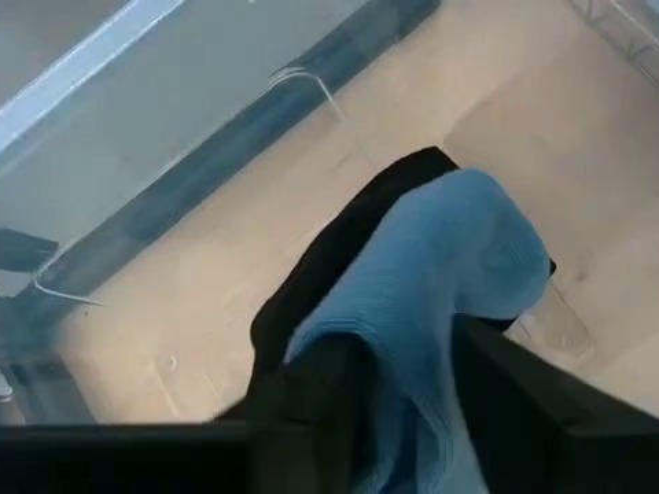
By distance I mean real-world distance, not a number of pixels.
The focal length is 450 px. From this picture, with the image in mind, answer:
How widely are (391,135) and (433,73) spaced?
0.042m

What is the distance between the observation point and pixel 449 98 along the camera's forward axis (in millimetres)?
241

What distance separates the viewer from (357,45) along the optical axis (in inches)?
9.97

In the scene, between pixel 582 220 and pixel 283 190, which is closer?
pixel 582 220

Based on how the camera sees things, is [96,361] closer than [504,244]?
No

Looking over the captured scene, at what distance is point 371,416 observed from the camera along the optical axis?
8.7 cm

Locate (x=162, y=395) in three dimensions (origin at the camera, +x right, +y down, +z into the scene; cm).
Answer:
(-9.3, 8.3, 25.3)

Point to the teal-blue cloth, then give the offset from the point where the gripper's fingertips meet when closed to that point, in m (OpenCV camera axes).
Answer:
[445, 268], offset (0.010, -0.015, -0.005)

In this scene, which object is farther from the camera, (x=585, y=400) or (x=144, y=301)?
(x=144, y=301)

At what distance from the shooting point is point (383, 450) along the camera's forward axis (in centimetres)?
8.9

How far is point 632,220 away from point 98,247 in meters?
0.295

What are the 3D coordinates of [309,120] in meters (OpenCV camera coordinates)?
(-0.011, -0.074, 0.260)

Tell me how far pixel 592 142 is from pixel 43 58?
1.744 metres

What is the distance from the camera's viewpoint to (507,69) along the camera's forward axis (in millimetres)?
236

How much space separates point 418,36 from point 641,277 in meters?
0.175

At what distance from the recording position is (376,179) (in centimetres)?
24.0

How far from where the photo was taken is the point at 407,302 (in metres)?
0.090

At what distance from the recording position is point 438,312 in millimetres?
95
